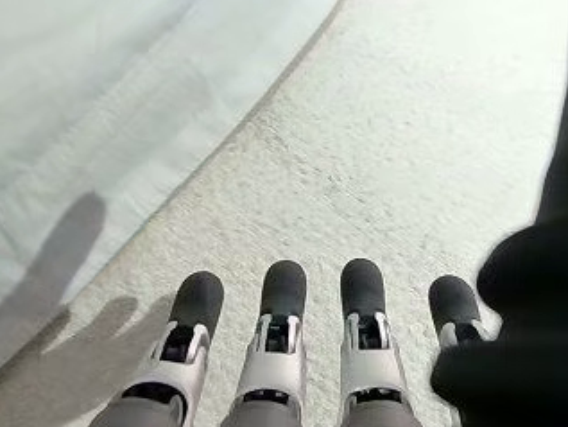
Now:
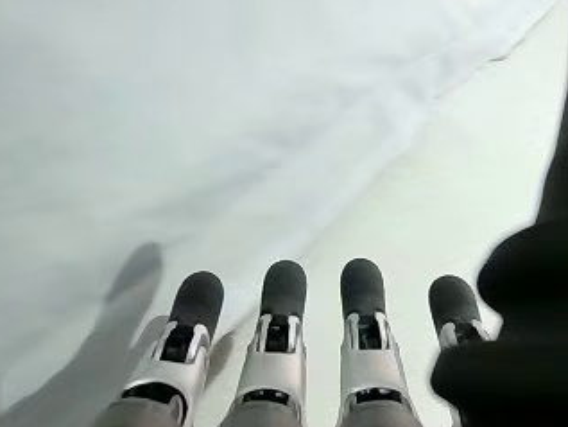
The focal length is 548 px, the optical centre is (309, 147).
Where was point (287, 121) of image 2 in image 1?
out of view
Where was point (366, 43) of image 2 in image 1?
out of view
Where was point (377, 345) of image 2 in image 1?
on the gripper
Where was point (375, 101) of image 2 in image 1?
out of view
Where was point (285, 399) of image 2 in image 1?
on the gripper
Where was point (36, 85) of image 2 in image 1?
out of view
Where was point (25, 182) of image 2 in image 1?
out of view
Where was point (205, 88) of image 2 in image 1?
out of view
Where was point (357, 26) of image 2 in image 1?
out of view
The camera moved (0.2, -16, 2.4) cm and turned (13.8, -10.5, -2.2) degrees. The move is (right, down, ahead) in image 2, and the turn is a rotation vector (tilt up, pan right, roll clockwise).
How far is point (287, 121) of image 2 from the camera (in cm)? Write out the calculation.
Same point in image 1: out of view, so can't triangulate
Depth ≈ 30.7 cm
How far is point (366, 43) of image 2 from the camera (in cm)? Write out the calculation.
Same point in image 1: out of view, so can't triangulate
Depth ≈ 38.4 cm
